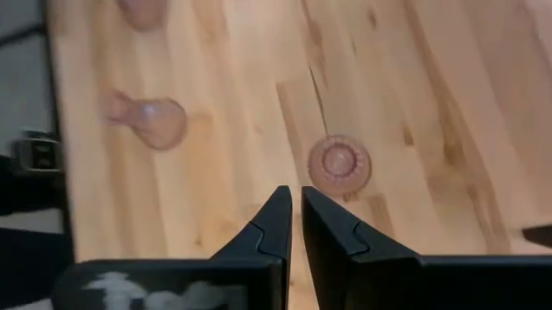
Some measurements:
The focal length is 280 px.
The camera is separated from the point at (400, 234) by 29.5 cm.
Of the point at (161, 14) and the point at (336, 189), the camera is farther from the point at (161, 14).
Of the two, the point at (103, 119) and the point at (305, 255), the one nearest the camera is the point at (305, 255).
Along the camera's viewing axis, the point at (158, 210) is 35.9 cm out.
